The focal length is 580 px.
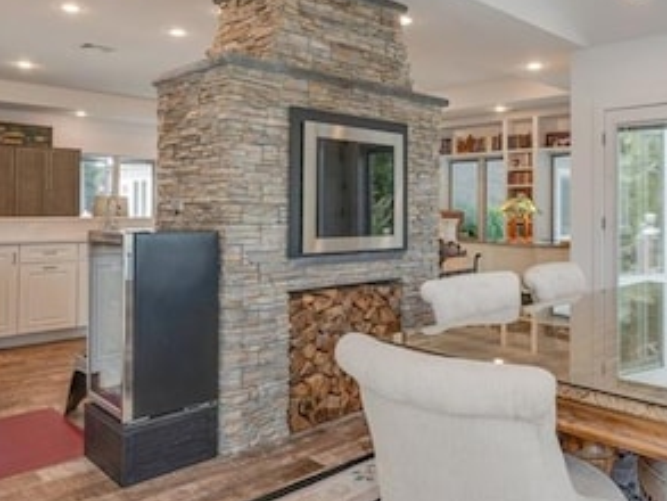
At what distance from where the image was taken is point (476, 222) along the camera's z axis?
866cm

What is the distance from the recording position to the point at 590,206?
5177mm

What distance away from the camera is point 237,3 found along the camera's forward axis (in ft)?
11.7

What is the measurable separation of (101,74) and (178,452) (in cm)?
553

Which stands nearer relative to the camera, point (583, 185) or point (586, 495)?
point (586, 495)

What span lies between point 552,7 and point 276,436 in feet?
12.7

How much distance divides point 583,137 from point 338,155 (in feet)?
9.74

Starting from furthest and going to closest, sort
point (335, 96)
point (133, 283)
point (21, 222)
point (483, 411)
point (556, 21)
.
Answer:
point (21, 222), point (556, 21), point (335, 96), point (133, 283), point (483, 411)

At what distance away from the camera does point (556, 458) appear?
124 cm

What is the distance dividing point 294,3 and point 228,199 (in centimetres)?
117

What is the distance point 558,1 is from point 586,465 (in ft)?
13.3

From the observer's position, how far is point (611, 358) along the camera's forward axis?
1812mm

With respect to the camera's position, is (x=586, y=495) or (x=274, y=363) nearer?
(x=586, y=495)

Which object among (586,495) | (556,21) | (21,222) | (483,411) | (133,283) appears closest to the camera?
(483,411)

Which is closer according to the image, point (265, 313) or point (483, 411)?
point (483, 411)

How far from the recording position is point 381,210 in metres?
3.72

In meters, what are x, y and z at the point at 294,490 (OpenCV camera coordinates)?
(-0.15, 1.04, 2.72)

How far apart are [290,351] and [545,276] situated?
1480 millimetres

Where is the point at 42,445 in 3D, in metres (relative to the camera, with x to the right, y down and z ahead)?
(-1.50, 1.00, 3.38)

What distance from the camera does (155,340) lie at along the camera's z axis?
2934 millimetres

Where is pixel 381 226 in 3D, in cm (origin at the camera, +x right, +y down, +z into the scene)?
(33, -17, 373)

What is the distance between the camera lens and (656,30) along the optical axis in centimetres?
461

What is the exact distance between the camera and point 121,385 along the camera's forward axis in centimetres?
296
